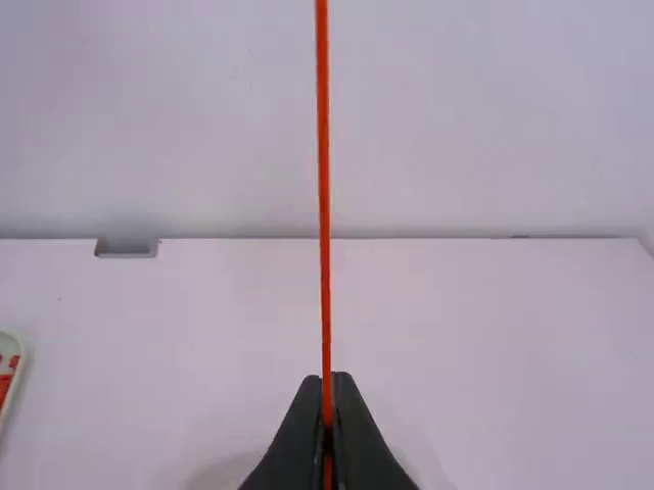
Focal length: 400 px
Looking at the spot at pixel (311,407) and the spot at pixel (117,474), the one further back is the spot at pixel (117,474).
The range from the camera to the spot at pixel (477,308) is 49.2 centimeters.
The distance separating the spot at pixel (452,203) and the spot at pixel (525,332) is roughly 19.4 centimeters.
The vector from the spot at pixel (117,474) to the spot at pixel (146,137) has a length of 30.5 centimeters.
